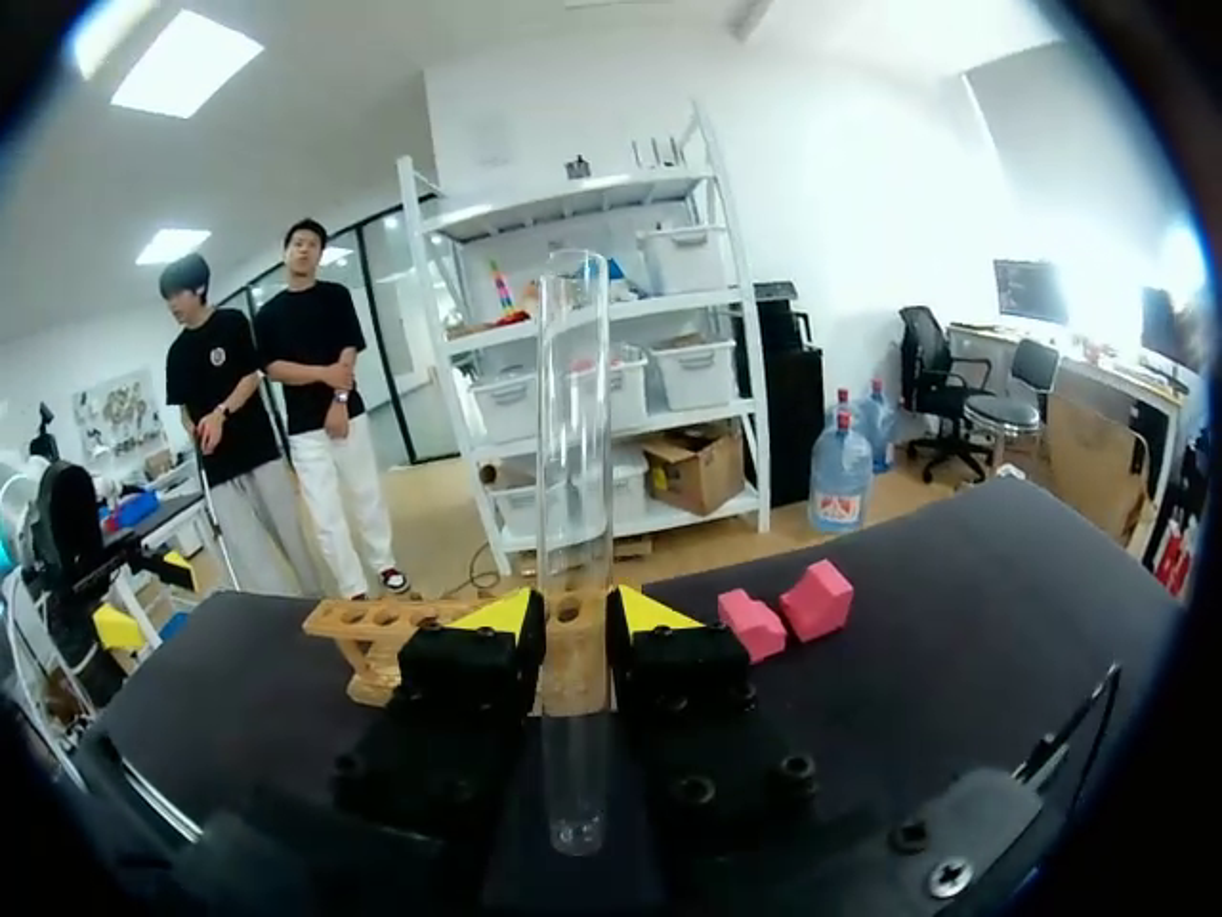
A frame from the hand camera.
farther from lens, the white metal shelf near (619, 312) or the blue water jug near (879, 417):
The blue water jug.
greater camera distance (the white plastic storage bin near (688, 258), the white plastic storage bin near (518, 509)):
The white plastic storage bin near (518, 509).
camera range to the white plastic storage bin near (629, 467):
1.549 m.
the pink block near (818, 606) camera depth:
0.232 m.
